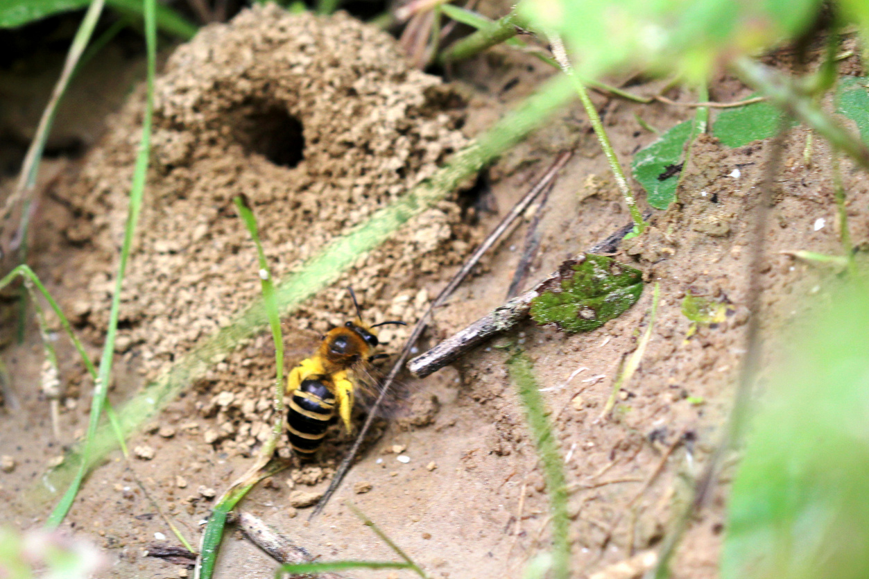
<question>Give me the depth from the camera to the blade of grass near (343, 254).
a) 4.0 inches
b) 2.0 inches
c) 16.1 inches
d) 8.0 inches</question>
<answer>a</answer>
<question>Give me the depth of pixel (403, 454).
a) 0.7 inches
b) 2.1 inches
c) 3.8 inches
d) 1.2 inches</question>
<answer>c</answer>
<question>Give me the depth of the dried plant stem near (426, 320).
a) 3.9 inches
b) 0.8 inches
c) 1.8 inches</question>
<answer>a</answer>
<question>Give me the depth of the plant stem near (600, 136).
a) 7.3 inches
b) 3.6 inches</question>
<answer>b</answer>
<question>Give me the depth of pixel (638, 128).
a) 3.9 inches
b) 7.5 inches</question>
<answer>a</answer>
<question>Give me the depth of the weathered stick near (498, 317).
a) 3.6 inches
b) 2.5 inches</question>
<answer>a</answer>
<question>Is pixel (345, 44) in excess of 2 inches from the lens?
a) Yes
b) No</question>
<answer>a</answer>
